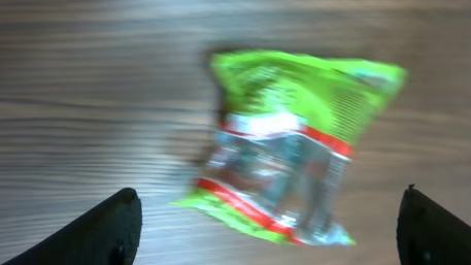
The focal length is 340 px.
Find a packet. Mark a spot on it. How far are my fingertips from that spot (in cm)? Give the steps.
Where the fingertips would meet: at (262, 208), depth: about 9.5 cm
Packet: at (303, 99), depth: about 22.8 cm
Ahead = object depth - fingertip depth = 22.8 - 9.5 = 13.3 cm
Right of the fingertips: about 2.7 cm
Down from the fingertips: about -2.7 cm
Total distance = sqrt(ahead^2 + right^2 + down^2) = sqrt(13.3^2 + 2.7^2 + (-2.7)^2) = 13.8 cm
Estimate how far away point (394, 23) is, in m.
0.28
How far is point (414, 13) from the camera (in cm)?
28.4
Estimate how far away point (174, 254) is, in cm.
26.4
